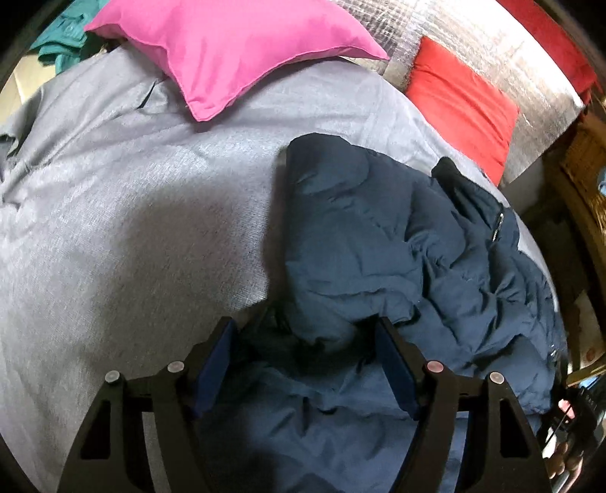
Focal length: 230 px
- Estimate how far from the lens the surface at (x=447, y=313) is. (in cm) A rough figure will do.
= 12
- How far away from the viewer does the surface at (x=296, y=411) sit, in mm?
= 94
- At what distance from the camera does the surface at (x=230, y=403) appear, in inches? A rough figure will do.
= 4
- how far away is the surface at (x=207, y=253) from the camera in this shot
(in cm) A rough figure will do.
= 14
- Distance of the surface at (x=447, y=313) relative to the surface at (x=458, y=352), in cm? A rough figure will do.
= 3
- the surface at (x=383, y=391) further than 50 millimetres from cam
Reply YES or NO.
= YES
